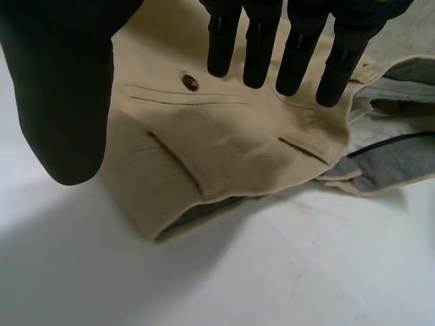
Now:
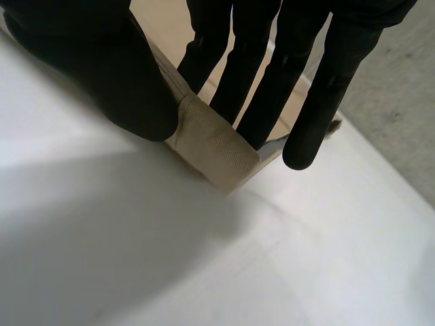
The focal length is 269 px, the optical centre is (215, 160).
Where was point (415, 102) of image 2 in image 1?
[390, 51]
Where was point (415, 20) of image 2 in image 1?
out of view
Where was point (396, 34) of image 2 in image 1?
out of view
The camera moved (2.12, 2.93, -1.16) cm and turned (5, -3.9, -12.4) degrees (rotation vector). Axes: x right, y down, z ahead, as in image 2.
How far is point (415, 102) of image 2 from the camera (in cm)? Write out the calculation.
Match in image 1: (390, 51)
Lens distortion: small
Without the rotation = (390, 51) rotated by (-5, 3.9, 12.4) degrees = (430, 115)
Disparity in x = 430 - 415 = 15 px
Pixels from centre = 430 - 215 = 215 px
Depth = (focal length × move right - pixels from centre × move ahead) / disparity = (269 × 2.12 - 215 × (-1.16)) / 15 = (570.28 - (-249.4)) / 15 = 819.68 / 15 = 54.6 cm
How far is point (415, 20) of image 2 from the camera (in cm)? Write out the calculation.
Match in image 1: out of view, so can't triangulate
Depth ≈ 52.4 cm
